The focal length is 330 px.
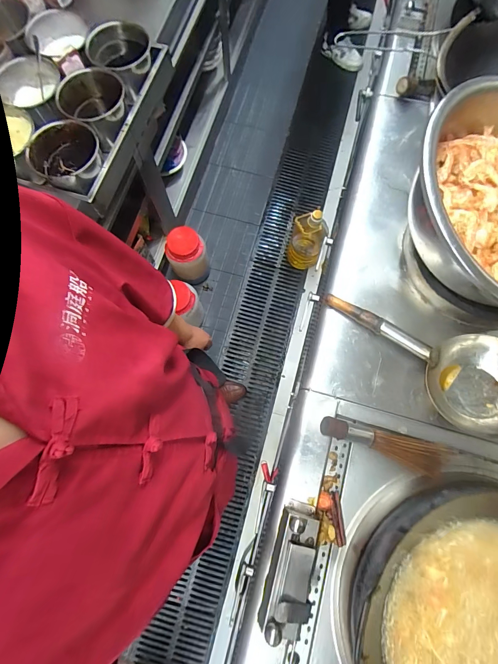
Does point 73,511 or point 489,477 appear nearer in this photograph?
point 73,511

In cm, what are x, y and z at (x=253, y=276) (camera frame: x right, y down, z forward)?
(2.2, -28.2, 165.3)

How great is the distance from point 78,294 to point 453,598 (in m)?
0.74

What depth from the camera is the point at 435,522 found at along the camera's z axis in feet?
1.92

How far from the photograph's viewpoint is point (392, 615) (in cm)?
54.6

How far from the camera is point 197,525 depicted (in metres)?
0.41

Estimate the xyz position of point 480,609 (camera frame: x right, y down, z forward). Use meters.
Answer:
(0.387, 0.465, 0.549)

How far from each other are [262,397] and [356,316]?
2.903 feet

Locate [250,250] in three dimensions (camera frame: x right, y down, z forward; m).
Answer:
(0.005, -0.422, 1.692)

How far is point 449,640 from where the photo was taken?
537 millimetres

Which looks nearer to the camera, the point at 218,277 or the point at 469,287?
the point at 469,287

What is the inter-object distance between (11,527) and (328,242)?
102.2 cm

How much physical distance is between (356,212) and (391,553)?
724 millimetres

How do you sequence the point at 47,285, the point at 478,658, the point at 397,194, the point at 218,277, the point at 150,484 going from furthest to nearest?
1. the point at 218,277
2. the point at 397,194
3. the point at 478,658
4. the point at 150,484
5. the point at 47,285

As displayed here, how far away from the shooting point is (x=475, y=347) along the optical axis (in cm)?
68.1

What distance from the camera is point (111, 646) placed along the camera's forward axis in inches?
10.21

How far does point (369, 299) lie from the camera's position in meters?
0.79

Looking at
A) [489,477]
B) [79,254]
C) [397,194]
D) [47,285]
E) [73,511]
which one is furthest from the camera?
[397,194]

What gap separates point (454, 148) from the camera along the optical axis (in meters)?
0.65

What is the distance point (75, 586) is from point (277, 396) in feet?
4.31

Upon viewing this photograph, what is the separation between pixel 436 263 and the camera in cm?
64.8

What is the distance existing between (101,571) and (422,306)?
78.9cm

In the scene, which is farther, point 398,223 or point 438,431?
point 398,223
